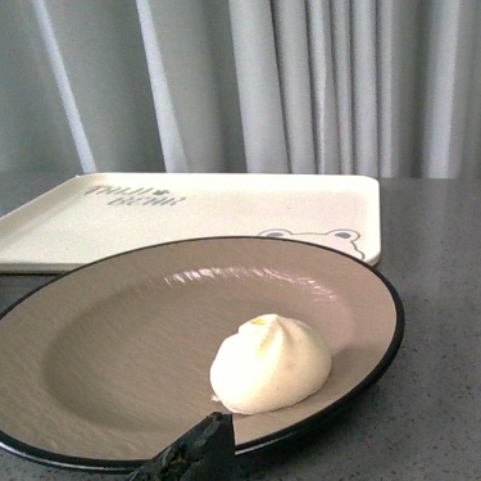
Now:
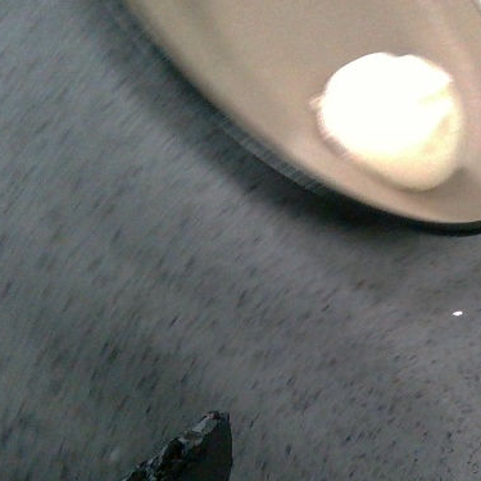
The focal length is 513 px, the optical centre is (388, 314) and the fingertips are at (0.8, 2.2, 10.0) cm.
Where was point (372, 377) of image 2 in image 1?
out of view
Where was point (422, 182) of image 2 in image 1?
[314, 382]
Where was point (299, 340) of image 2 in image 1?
out of view
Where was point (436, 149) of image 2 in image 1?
[296, 359]
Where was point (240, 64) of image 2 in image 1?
[153, 422]
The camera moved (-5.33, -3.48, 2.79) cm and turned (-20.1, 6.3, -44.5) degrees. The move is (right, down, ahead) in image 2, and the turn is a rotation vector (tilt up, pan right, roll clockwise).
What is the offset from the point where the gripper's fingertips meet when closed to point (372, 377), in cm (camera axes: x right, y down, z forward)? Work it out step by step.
Same point in image 1: out of view, so can't triangulate
Depth ≈ 20.4 cm
Right of the camera = (x - centre x) × depth / focal length = (372 - 388) × 20.4 / 513 = -0.6 cm
Down from the camera = (y - centre y) × depth / focal length = (377 - 314) × 20.4 / 513 = 2.5 cm
From the fingertips = (right, down, depth) - fingertips = (-0.6, 2.5, 20.4) - (0.8, 2.2, 10.0) = (-1.4, 0.3, 10.4) cm
Would the fingertips close on that exact spot? no
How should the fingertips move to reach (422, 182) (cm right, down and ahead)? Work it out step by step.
Same point in image 1: (314, 382)
Lens distortion: small
Without the rotation = (314, 382) rotated by (20.1, -6.3, 44.5) degrees = (298, 118)
Shift in x = 298 - 422 = -124 px
Pixels from centre = 298 - 388 = -90 px
Depth = (focal length × move right - pixels from centre × move ahead) / shift = (513 × (-5.33) - (-90) × 2.79) / (-124) = (-2734.29 - (-251.1)) / (-124) = -2483.19 / (-124) = 20.0 cm
Right of the camera = (x - centre x) × depth / focal length = (422 - 388) × 20.0 / 513 = 1.3 cm
Down from the camera = (y - centre y) × depth / focal length = (182 - 314) × 20.0 / 513 = -5.1 cm
From the fingertips = (right, down, depth) - fingertips = (1.3, -5.1, 20.0) - (0.8, 2.2, 10.0) = (0.5, -7.3, 10.0) cm
Would the fingertips close on that exact spot? no
